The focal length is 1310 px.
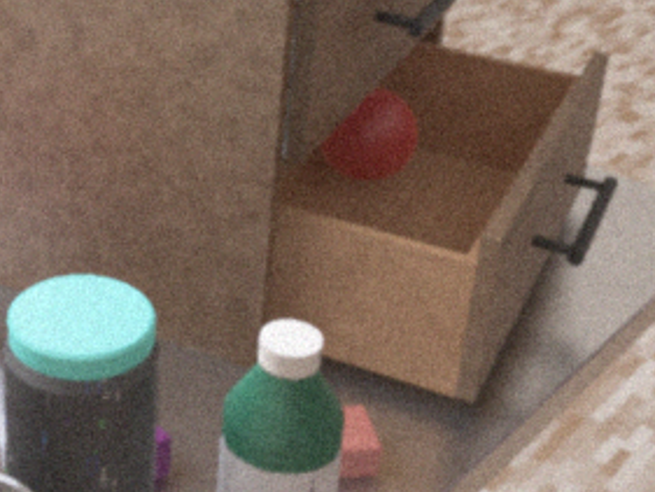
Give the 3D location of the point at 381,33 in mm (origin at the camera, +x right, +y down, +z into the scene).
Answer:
(36, -144, 890)

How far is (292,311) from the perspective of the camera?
86.0cm

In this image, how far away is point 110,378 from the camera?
2.024 feet

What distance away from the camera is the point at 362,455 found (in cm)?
77.8

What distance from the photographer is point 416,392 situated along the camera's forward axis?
0.86 meters

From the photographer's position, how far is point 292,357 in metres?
0.63

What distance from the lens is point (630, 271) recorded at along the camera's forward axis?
3.364 feet

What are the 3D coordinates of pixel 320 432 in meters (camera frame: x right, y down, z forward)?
(-0.004, 0.090, 0.649)

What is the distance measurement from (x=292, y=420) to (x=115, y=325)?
0.10 metres

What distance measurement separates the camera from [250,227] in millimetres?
816

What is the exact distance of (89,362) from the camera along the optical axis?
0.60 m

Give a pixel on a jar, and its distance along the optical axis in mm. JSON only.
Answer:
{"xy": [85, 425], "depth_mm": 620}
